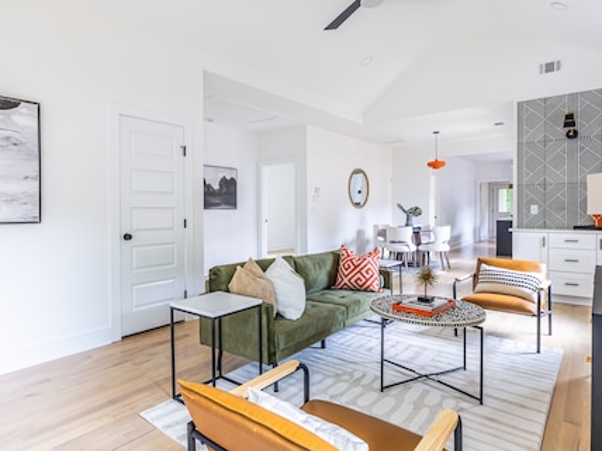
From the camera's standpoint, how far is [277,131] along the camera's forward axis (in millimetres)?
7304

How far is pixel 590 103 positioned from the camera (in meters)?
5.18

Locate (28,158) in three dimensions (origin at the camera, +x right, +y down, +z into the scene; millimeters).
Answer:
(-2102, -521, 2947)

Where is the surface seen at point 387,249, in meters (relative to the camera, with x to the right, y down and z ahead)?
(1.61, 0.44, 7.79)

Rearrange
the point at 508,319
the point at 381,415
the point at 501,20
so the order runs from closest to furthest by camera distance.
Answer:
1. the point at 381,415
2. the point at 508,319
3. the point at 501,20

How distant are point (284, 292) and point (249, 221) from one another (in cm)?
474

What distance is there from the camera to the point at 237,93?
200 inches

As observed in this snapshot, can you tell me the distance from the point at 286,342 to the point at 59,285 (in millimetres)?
1947

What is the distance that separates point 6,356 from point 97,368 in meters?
0.66

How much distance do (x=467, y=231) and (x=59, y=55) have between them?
11597 millimetres

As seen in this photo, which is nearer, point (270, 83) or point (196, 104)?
point (196, 104)

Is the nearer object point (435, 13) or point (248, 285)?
point (248, 285)

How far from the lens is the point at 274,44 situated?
14.7 ft

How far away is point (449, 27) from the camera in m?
5.43

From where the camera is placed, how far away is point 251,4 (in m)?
3.82

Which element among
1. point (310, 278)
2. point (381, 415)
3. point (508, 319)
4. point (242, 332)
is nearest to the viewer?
point (381, 415)

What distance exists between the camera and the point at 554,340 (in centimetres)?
388

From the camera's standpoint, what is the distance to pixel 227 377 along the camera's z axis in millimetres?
2927

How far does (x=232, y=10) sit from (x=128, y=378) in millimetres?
3383

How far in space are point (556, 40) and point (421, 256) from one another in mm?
4256

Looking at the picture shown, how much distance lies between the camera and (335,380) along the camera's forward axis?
291cm

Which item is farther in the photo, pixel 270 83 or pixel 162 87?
pixel 270 83

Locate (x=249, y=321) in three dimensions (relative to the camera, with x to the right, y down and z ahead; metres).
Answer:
(-0.37, 0.67, 2.85)
